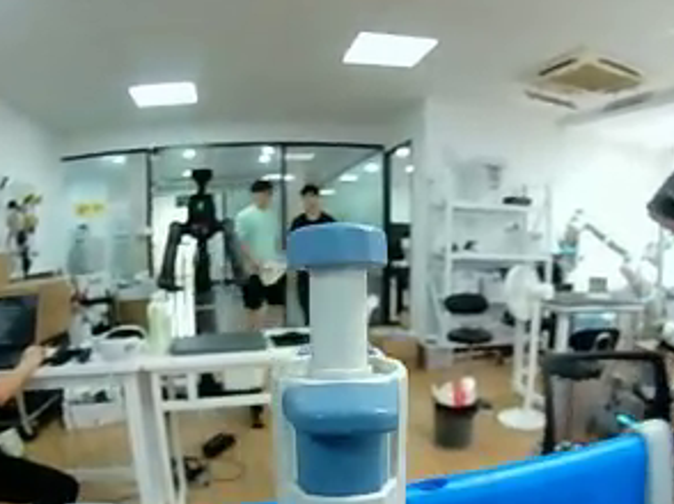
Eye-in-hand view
Question: Give the depth of the spot at pixel (569,53) relative to the camera.
Answer: Somewhere near 3.27 metres.

Question: Give the depth of the spot at pixel (567,253) relative to the camera.
Answer: Somewhere near 2.69 metres.

Question: Give the depth of the spot at pixel (168,349) relative to the camera.
Answer: Somewhere near 1.67 metres.

Question: Give the depth of the spot at pixel (35,230) relative to the camera.
Answer: Somewhere near 4.36 metres.

